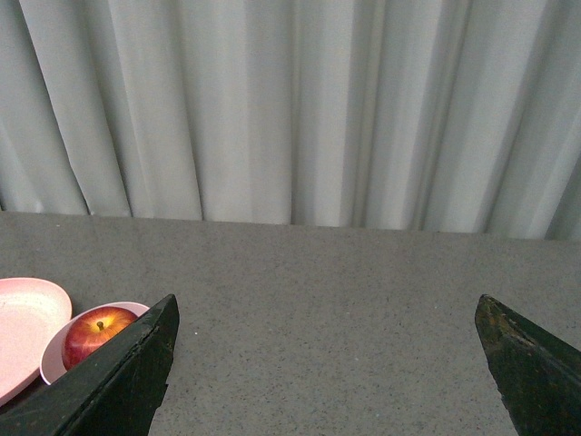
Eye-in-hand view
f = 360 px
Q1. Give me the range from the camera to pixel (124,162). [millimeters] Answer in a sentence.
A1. Relative to the camera, pixel (124,162) sits at a depth of 679 millimeters.

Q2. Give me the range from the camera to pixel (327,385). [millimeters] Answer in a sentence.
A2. Relative to the camera, pixel (327,385) sits at a depth of 402 millimeters.

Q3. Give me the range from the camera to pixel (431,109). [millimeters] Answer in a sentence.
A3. Relative to the camera, pixel (431,109) sits at a depth of 596 millimeters.

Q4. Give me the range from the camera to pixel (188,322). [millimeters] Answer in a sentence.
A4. Relative to the camera, pixel (188,322) sits at a depth of 485 millimeters.

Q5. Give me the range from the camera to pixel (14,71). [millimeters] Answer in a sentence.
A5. Relative to the camera, pixel (14,71) sits at a depth of 571 millimeters.

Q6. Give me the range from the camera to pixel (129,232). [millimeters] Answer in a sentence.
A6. Relative to the camera, pixel (129,232) sits at a depth of 681 millimeters.

